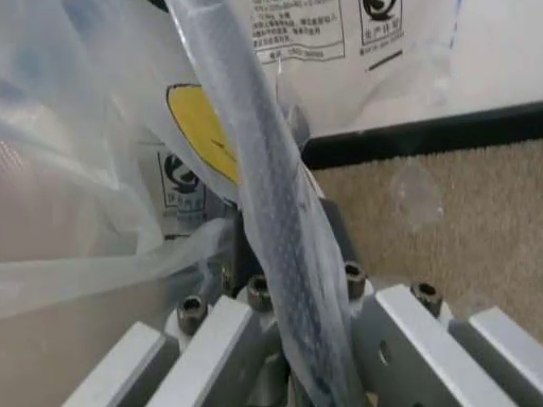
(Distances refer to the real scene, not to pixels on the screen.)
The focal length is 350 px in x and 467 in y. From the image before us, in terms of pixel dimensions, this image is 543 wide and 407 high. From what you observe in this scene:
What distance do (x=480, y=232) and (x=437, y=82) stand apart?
0.565ft

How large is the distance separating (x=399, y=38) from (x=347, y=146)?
0.628 feet

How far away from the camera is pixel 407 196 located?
52.9cm

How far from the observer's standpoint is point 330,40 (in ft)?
1.303

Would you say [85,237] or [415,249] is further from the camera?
[415,249]

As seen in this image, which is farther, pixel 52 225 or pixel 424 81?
pixel 424 81

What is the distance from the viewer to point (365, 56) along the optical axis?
1.309 feet

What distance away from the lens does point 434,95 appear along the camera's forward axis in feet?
1.386

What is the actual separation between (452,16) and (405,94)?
0.078m

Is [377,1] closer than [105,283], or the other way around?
[105,283]

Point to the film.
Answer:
[266,211]

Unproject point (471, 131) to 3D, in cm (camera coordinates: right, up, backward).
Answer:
(28.7, 7.8, -51.8)

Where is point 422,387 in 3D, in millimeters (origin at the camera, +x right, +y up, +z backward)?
(30, -28, -72)

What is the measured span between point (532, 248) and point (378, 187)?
0.196 m

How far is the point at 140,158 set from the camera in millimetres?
221

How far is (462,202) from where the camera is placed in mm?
503

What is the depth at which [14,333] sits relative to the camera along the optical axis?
21.9 centimetres

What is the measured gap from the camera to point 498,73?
461 mm
